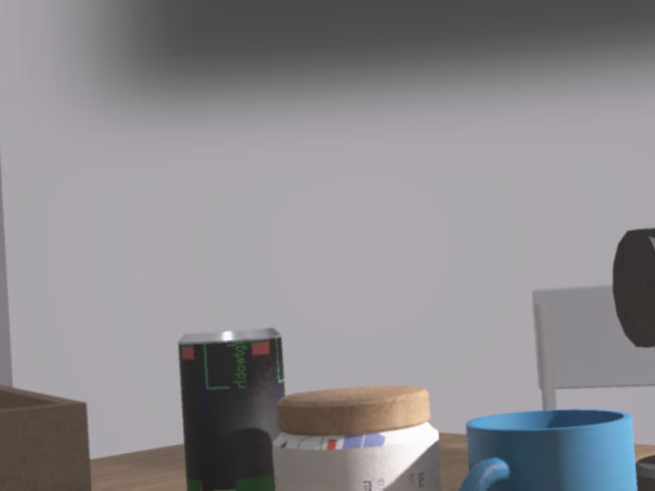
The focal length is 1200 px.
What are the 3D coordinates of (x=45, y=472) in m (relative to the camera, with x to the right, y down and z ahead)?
(-0.084, 0.068, 0.362)

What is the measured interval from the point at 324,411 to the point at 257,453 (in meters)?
0.089

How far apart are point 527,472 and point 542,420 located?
0.226 feet

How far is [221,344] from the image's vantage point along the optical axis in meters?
0.596

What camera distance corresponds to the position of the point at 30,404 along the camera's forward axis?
40.9cm

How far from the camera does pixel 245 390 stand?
59.6 cm

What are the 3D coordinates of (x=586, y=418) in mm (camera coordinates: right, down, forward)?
(119, 79, 550)

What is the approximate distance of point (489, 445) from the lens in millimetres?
504

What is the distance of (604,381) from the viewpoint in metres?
2.439

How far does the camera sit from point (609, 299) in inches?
95.93

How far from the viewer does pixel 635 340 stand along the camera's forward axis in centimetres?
71.6

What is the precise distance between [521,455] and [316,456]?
8.8cm

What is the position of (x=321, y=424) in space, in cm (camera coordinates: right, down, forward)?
(-0.3, 7.7, 52.0)

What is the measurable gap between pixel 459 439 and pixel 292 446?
0.637 metres

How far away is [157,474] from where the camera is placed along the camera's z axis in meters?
1.048

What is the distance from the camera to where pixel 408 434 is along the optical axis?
0.525 meters
